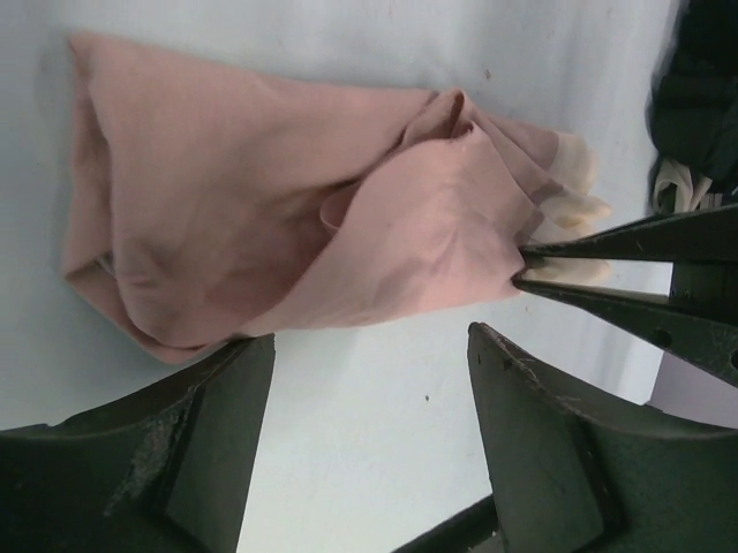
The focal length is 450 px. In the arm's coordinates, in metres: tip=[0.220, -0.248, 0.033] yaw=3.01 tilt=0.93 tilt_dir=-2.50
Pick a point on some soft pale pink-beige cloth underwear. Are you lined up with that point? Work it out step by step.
Soft pale pink-beige cloth underwear: pixel (249, 204)
Going straight down, the gripper lands at: (335, 320)
Gap right in the picture ≈ -0.027 m
Gap up in the picture ≈ 0.044 m
Picture right, in the arm's axes = (cos(yaw), sin(yaw)) = (cos(3.01), sin(3.01)) = (-0.991, 0.131)
Picture up, in the arm's axes = (-sin(yaw), cos(yaw)) = (-0.131, -0.991)
Move = gap right × picture right + gap up × picture up = -0.027 × (-0.991, 0.131) + 0.044 × (-0.131, -0.991) = (0.021, -0.047) m
New position = tip + move = (0.220, -0.248) + (0.021, -0.047) = (0.241, -0.295) m
Length of the move = √(0.021² + (-0.047)²) = 0.051 m
Lined up (within 0.02 m)? 0.051 ≥ 0.02, so no
